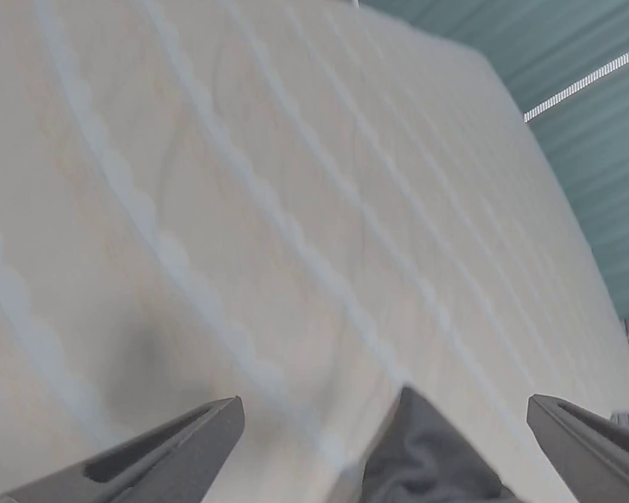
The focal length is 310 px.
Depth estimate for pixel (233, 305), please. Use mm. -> I'd estimate 173 millimeters.
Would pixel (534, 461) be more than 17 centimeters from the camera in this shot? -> yep
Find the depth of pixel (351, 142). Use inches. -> 11 inches or so.
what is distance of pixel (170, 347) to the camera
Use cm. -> It's roughly 15 centimeters from the lens.
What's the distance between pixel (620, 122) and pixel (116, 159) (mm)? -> Looks like 1707 millimeters.
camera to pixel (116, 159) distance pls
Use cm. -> Pixel (116, 159) sits about 16 centimeters away.
